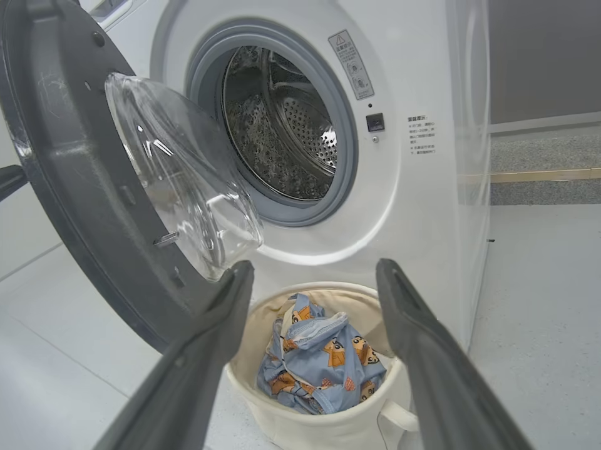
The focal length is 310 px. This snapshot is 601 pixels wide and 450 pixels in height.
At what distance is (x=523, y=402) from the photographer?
1.549 feet

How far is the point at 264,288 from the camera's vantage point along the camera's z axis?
0.734 metres

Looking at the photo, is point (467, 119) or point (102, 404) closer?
point (467, 119)

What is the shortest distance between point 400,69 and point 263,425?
21.55 inches

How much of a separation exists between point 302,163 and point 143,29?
454 millimetres

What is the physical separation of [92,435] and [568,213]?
1324mm

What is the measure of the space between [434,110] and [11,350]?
151.8 cm

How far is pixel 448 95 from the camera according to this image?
0.322m

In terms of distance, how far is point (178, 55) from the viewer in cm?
50.5

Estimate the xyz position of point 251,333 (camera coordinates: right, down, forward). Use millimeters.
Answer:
(-90, 197, 560)

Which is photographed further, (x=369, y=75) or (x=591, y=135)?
(x=591, y=135)

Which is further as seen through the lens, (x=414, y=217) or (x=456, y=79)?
(x=414, y=217)

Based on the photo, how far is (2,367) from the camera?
3.352 feet

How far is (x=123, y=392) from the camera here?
0.777m

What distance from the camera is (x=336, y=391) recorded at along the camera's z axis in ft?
1.273

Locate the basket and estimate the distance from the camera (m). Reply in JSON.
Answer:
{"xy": [323, 430], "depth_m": 0.346}

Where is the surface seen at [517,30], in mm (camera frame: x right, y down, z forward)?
(679, -613, 909)

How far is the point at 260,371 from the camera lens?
1.736ft
